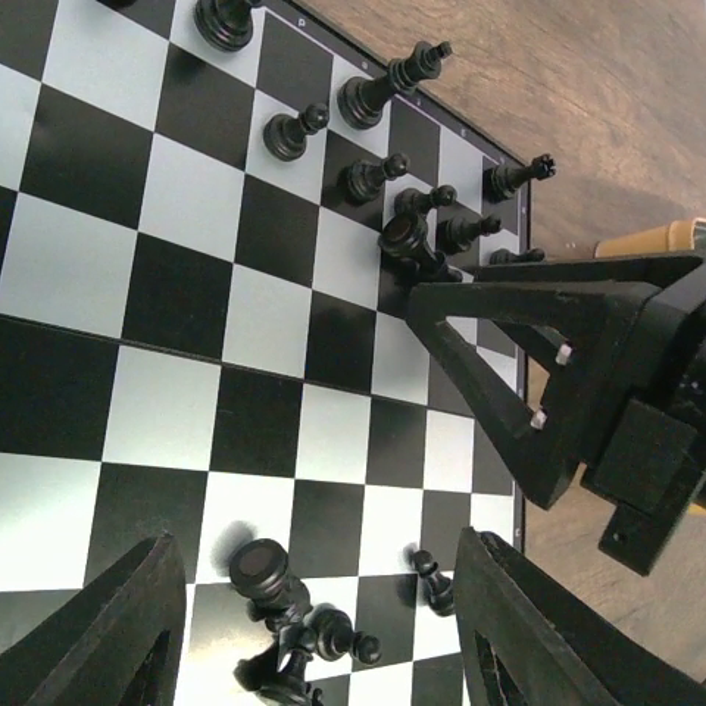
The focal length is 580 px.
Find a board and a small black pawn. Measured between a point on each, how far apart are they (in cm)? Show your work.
Board: pixel (124, 327), depth ≈ 15.8 cm
Small black pawn: pixel (365, 180), depth ≈ 21.3 cm
Difference in the image plane ≈ 9.1 cm
Depth difference = 21.3 − 15.8 = 5.5 cm
Distance = √(difference in the image plane² + depth difference²) = √(9.1² + 5.5²) = 10.6 cm
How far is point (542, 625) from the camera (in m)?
0.062
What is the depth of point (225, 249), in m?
0.181
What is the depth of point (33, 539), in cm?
13.9
